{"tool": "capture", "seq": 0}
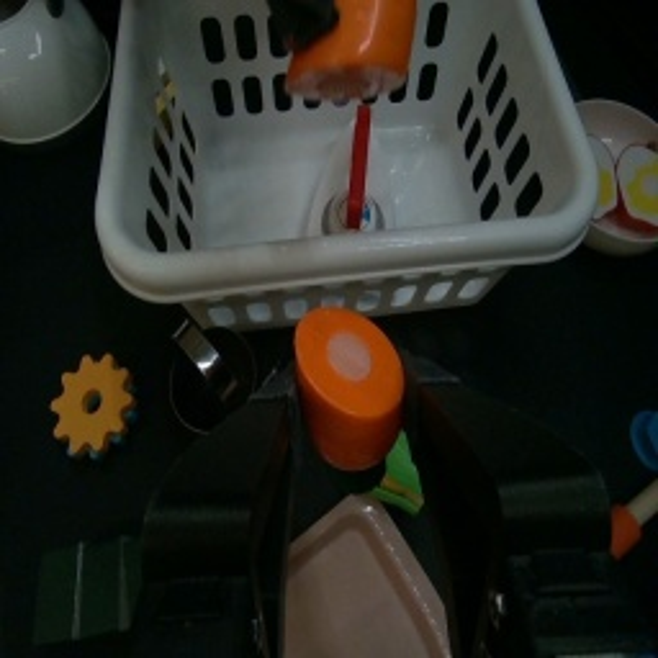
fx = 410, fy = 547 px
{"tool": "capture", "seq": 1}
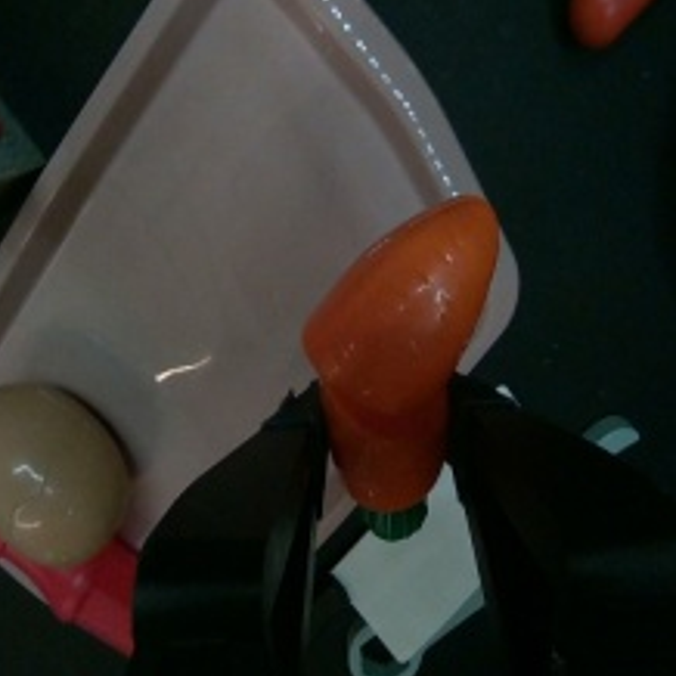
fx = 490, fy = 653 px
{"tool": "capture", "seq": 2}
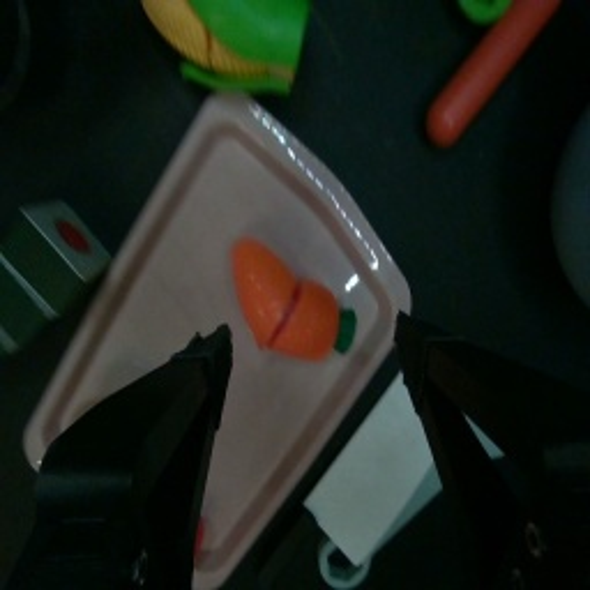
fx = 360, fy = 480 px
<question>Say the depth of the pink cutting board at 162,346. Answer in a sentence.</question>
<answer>Relative to the camera, the pink cutting board at 162,346 sits at a depth of 212 millimetres.</answer>
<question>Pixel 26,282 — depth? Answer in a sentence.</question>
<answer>The distance from the camera to pixel 26,282 is 165 millimetres.</answer>
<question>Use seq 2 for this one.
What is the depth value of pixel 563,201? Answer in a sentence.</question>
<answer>The depth of pixel 563,201 is 186 millimetres.</answer>
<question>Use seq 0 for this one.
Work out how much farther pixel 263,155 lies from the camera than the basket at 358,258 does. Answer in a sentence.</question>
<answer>The camera's distance to pixel 263,155 is greater than its distance to the basket at 358,258 by 154 millimetres.</answer>
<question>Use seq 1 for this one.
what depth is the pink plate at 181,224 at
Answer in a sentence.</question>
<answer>The pink plate at 181,224 sits 176 millimetres from the camera.</answer>
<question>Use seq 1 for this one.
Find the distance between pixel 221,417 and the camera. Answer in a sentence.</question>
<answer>Pixel 221,417 has a depth from the camera of 196 millimetres.</answer>
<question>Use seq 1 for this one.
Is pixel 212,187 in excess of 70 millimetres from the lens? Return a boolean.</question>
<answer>true</answer>
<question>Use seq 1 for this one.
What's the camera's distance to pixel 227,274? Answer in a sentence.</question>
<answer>The depth of pixel 227,274 is 181 millimetres.</answer>
